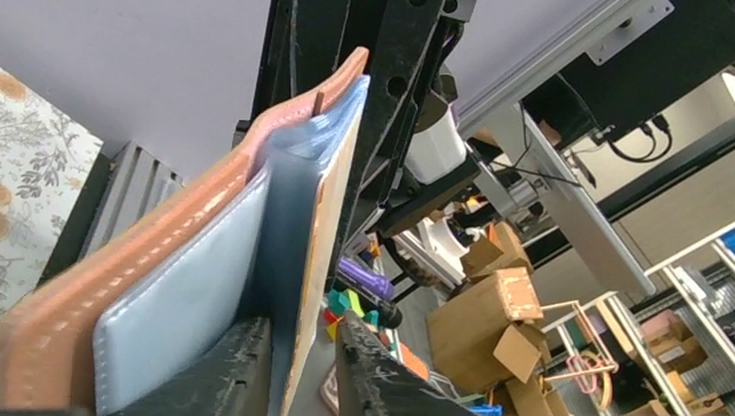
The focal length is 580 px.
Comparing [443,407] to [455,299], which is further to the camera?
[455,299]

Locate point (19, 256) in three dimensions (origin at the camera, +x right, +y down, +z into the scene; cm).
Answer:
(-32.6, 4.5, 50.3)

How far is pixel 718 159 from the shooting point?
458.5 centimetres

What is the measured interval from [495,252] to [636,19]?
305.8 centimetres

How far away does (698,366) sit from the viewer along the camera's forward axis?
3695 mm

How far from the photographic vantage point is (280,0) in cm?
22.5

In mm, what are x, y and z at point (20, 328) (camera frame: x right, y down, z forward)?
(-39, 13, 60)

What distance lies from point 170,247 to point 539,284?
486.9cm

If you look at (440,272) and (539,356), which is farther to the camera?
(539,356)

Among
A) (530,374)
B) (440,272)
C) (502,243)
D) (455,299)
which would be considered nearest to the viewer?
(440,272)

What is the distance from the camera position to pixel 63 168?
2.051 feet

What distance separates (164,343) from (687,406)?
413.3 cm

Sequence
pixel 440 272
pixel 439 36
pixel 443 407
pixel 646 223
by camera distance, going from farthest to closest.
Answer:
pixel 646 223 → pixel 440 272 → pixel 439 36 → pixel 443 407

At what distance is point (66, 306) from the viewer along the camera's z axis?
0.065m

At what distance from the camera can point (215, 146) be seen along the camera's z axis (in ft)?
2.602

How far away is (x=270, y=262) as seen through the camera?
125mm

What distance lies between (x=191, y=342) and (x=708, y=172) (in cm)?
516.2

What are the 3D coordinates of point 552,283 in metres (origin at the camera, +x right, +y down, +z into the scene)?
(1.447, 0.601, 4.644)

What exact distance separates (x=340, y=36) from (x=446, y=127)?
0.284 metres

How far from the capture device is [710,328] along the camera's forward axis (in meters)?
3.707

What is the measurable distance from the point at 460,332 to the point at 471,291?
28.1cm

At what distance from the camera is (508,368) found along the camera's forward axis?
10.412 ft

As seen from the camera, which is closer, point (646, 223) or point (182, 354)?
point (182, 354)
